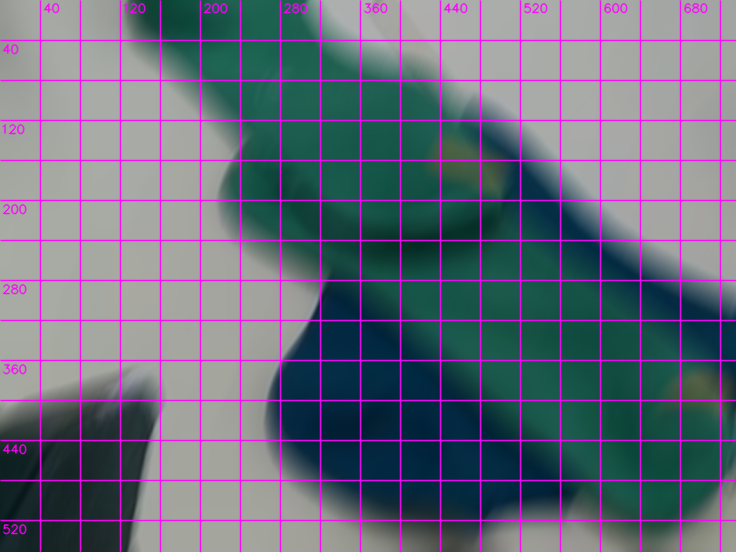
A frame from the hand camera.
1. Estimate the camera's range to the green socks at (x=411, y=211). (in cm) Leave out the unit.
33.2
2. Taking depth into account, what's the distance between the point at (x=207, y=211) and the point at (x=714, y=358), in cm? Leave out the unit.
20.6
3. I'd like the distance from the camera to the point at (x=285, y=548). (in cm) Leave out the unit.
23.9
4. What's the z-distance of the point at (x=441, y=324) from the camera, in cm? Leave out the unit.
31.5
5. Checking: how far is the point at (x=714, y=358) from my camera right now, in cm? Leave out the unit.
35.5
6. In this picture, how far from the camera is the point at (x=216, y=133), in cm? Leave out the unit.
36.2
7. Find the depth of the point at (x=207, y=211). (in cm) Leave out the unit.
33.0
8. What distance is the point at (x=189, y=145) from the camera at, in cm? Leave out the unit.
35.2
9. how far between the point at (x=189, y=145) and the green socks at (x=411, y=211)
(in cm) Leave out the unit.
9.2
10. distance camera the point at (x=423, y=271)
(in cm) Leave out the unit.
32.8
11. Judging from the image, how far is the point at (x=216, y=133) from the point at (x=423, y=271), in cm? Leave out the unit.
10.3
